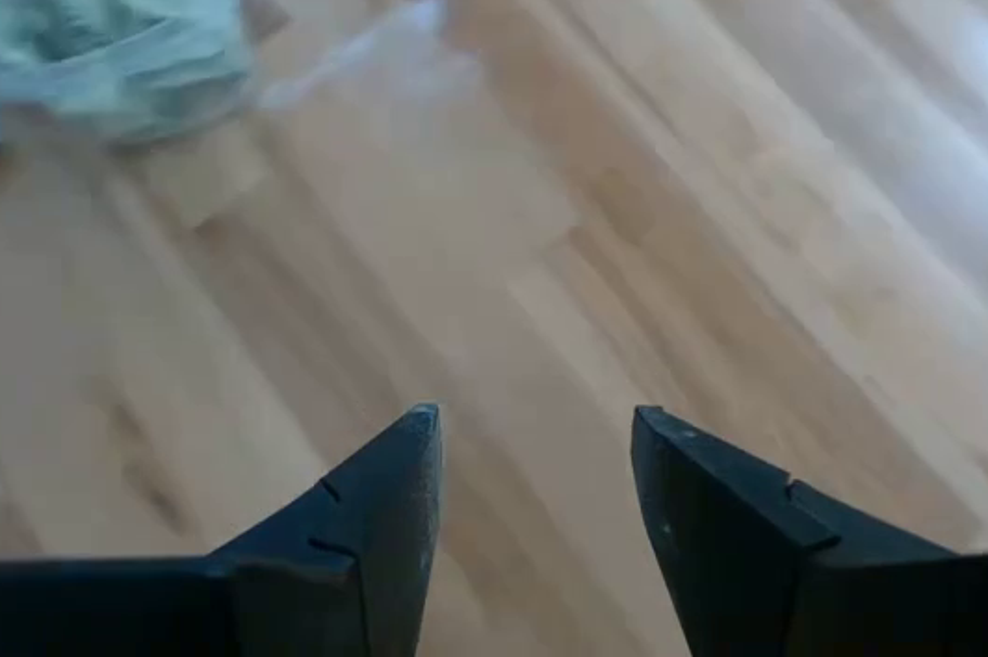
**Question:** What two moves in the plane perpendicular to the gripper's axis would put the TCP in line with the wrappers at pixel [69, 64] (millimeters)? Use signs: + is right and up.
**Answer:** (-151, 67)

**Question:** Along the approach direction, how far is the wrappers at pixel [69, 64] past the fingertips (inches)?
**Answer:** 4.8

